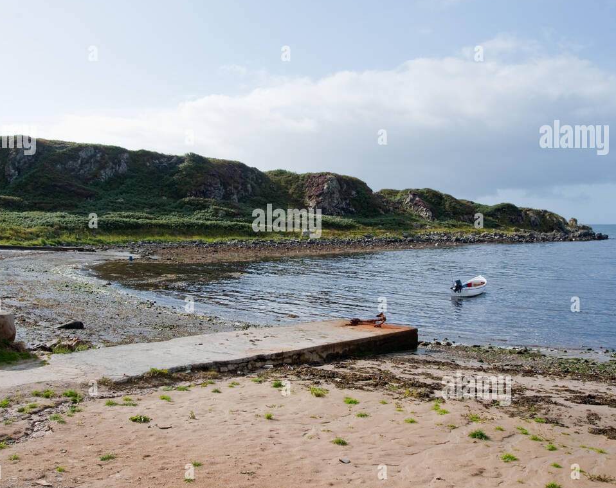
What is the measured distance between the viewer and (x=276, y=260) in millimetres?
53961

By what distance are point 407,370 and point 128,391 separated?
8.11 meters

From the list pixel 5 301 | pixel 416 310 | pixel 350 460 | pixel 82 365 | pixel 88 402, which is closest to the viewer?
pixel 350 460

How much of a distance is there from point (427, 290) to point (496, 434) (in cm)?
2574

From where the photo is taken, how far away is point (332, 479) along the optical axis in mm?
6904

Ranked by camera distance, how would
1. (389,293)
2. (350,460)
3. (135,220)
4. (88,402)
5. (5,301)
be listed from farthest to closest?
(135,220), (389,293), (5,301), (88,402), (350,460)

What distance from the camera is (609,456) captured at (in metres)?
8.62

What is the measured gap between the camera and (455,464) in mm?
7780

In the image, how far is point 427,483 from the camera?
23.0 ft

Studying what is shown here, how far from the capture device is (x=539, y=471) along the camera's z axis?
7.70m

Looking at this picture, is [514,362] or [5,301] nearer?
[514,362]

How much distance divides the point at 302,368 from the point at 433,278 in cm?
3017

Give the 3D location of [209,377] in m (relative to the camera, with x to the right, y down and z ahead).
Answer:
(-2.53, 3.43, 12.14)

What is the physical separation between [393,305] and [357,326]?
10714mm

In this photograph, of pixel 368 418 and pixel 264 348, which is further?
pixel 264 348

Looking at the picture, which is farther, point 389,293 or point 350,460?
point 389,293

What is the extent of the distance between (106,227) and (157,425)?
2693 inches

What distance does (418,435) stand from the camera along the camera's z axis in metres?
9.00

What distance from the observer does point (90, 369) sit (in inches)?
457

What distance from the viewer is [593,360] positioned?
1775cm

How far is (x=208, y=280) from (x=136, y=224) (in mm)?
42855

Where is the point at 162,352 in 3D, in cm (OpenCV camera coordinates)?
(-421, 312, 1357)

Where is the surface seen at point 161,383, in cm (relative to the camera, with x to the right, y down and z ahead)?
(-352, 335, 1124)
